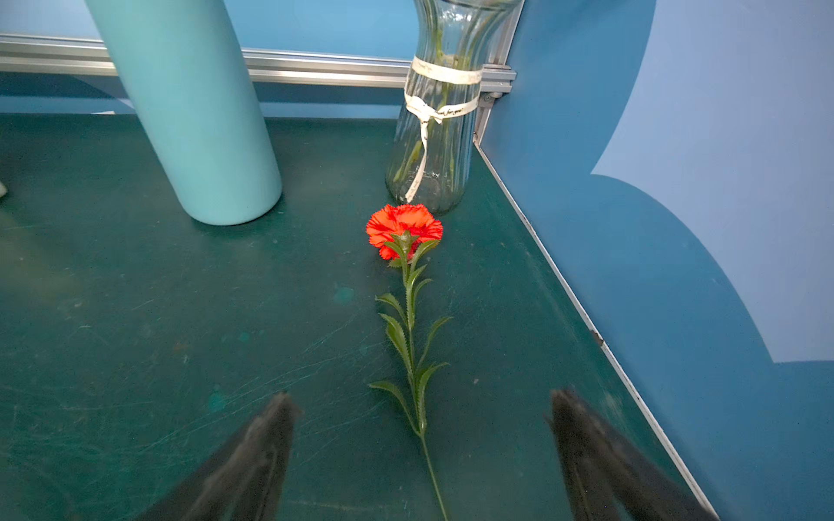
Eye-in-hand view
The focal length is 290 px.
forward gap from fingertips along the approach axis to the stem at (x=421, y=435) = 73 millimetres
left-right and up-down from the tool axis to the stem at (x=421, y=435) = 2 millimetres right, then 127 millimetres down
